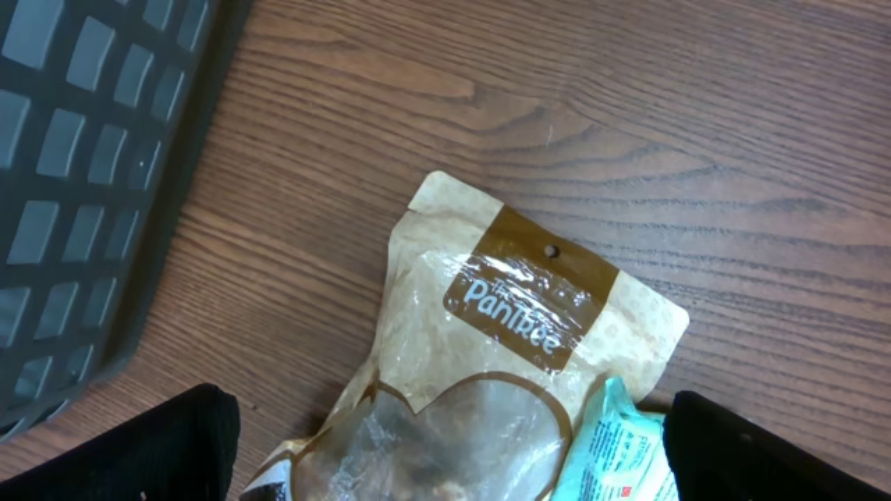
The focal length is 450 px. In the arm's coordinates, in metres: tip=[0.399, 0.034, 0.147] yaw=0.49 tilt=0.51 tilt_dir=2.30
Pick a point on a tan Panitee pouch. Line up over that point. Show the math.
Tan Panitee pouch: at (518, 320)
Spot straight below the gripper: (479, 331)
Error right in the image ≈ 0.019 m
Error up in the image ≈ 0.006 m
Image right, in the arm's axes = (cos(yaw), sin(yaw)) = (cos(0.49), sin(0.49)) = (0.882, 0.471)
Image up, in the arm's axes = (-sin(yaw), cos(yaw)) = (-0.471, 0.882)
Move = error right * image right + error up * image up = 0.019 * (0.882, 0.471) + 0.006 * (-0.471, 0.882) = (0.014, 0.014) m
New position = tip + move = (0.399, 0.034) + (0.014, 0.014) = (0.413, 0.048) m
Length of the move = sqrt(0.014^2 + 0.014^2) = 0.01980 m
Lined up before the move (within 0.02 m)? 0.01980 < 0.02, so yes
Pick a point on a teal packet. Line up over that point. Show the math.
Teal packet: at (617, 468)
Spot straight below the gripper: (479, 331)
Error right in the image ≈ 0.064 m
Error up in the image ≈ -0.059 m
Image right, in the arm's axes = (cos(yaw), sin(yaw)) = (cos(0.49), sin(0.49)) = (0.882, 0.471)
Image up, in the arm's axes = (-sin(yaw), cos(yaw)) = (-0.471, 0.882)
Move = error right * image right + error up * image up = 0.064 * (0.882, 0.471) + (-0.059) * (-0.471, 0.882) = (0.084, -0.022) m
New position = tip + move = (0.399, 0.034) + (0.084, -0.022) = (0.483, 0.012) m
Length of the move = sqrt(0.084^2 + (-0.022)^2) = 0.087 m
Lined up before the move (within 0.02 m)? 0.087 >= 0.02, so no
